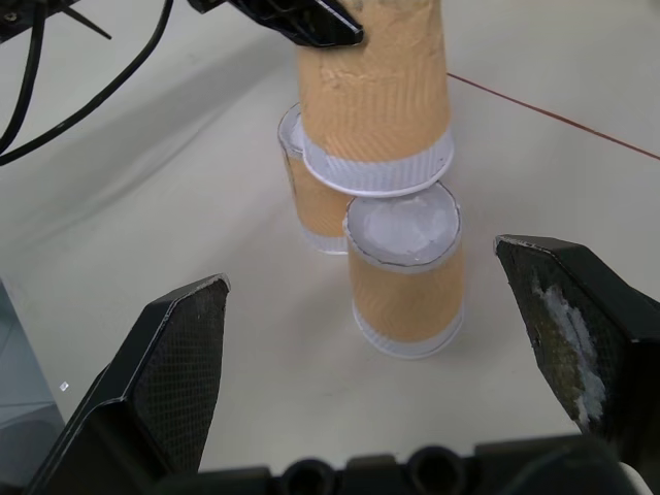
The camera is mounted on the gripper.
* **the point at (87, 204) depth from viewpoint:** 33 cm
* **sensor-to-point at (306, 121) distance:** 17 cm
* **direct distance the point at (329, 239)–the point at (73, 418):** 21 cm
* **the point at (87, 204) ↔ the point at (157, 450) distance:** 32 cm
